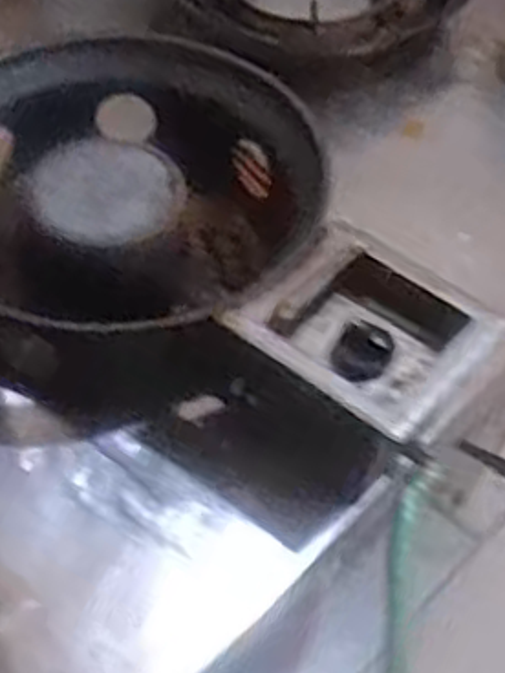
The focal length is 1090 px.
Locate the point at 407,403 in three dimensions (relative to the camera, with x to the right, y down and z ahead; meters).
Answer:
(0.098, 0.043, 0.710)

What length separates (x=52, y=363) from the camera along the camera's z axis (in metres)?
0.803

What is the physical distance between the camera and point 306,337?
75.5 centimetres

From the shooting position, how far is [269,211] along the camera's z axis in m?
0.920

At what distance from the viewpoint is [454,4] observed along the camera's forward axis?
107.4 centimetres

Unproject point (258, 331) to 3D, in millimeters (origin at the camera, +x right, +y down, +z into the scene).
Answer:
(4, -3, 706)

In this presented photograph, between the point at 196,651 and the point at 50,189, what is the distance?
13.62 inches

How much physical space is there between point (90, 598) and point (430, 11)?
2.175 feet

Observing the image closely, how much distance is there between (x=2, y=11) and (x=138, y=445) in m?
0.611

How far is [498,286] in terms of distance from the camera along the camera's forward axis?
35.44 inches

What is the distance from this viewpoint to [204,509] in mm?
757

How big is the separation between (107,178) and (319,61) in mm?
336

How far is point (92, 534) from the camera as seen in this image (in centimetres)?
74.1

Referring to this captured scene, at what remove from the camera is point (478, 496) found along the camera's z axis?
1.332 metres

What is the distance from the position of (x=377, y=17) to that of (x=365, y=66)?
5.5cm

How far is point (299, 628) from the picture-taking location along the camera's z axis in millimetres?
1108

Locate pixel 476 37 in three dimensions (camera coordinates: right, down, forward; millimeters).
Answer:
(228, -306, 1160)

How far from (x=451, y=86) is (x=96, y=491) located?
0.575 m
